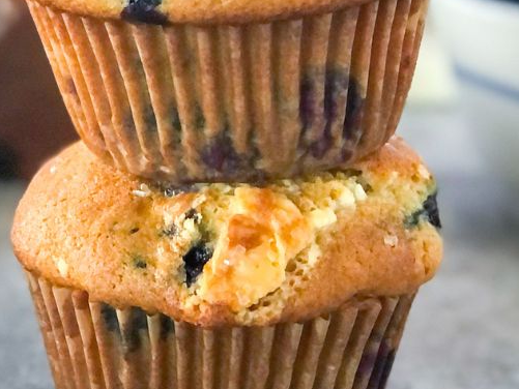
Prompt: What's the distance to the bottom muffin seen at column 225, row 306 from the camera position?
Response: Looks like 37.6 cm.

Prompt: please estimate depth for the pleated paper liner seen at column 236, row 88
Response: Maybe 37.5 cm.

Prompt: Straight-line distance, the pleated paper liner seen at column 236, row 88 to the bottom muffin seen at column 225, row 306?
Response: About 3.6 cm, straight-line.

